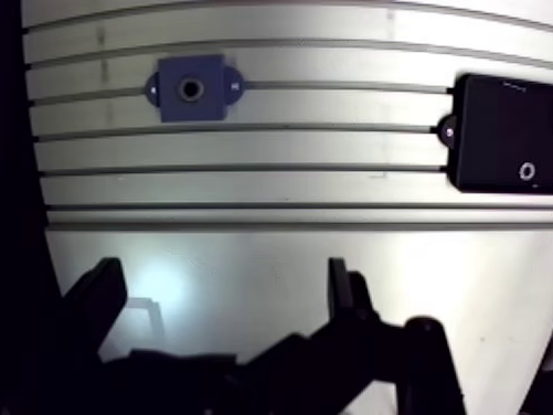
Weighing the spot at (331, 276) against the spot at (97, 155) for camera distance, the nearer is the spot at (331, 276).
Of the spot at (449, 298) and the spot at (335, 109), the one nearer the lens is the spot at (335, 109).
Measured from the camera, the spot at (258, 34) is 46 cm away.
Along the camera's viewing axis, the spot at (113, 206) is 54 cm out.
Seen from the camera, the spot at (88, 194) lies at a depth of 53 cm.
